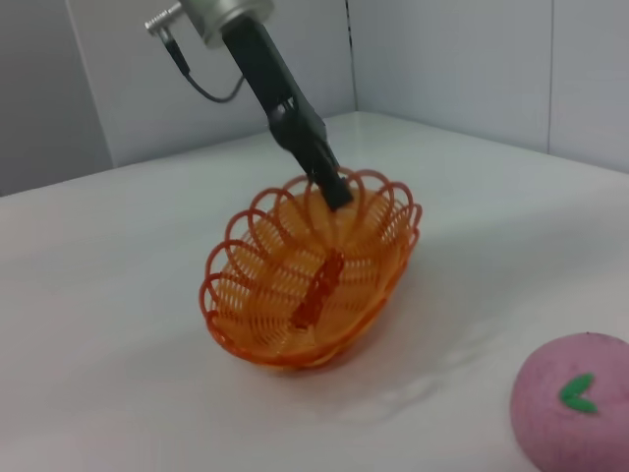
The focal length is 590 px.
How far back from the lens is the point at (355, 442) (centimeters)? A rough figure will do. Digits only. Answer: 30
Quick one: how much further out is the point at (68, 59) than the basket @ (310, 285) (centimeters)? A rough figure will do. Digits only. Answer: 42
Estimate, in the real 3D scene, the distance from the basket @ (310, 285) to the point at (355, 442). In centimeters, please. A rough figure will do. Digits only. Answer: 14
